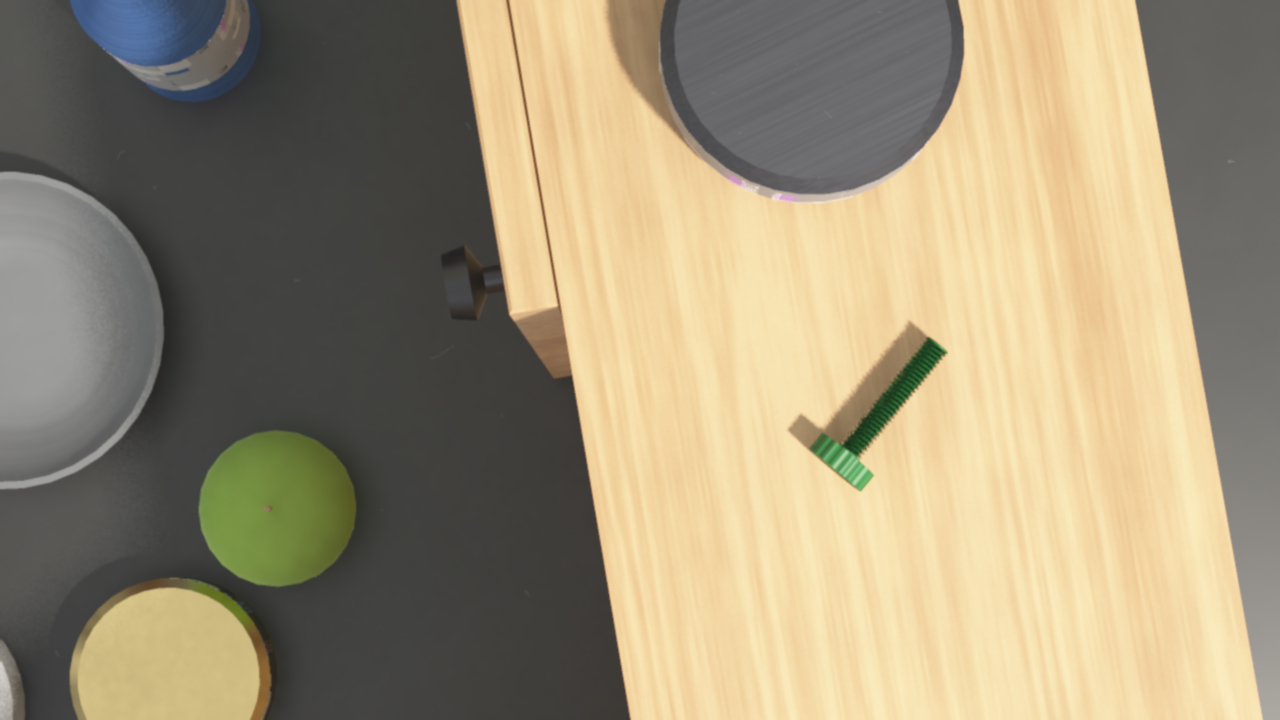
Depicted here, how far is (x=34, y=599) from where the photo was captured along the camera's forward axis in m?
1.41

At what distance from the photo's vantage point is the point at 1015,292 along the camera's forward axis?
93.4 cm

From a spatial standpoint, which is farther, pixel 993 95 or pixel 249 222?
pixel 249 222

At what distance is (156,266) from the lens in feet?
4.66

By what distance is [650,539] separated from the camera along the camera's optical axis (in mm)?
931

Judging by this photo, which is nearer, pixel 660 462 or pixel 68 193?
pixel 660 462

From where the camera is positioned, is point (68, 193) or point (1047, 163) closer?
point (1047, 163)

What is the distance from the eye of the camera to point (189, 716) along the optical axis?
54.19 inches

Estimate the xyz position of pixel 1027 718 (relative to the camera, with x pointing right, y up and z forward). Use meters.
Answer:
(0.111, -0.102, 0.929)

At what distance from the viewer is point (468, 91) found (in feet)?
4.67

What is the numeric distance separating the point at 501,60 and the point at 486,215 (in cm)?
48.5

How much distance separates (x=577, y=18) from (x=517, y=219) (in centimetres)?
6.1

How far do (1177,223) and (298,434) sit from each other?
0.39 m

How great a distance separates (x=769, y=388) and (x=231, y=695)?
0.51 metres

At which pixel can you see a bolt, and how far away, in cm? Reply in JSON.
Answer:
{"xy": [877, 418], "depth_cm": 92.0}

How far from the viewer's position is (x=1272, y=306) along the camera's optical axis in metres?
1.42

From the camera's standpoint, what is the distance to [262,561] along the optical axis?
4.463 feet

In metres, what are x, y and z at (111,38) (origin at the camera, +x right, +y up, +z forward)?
(-0.207, 0.126, 1.274)
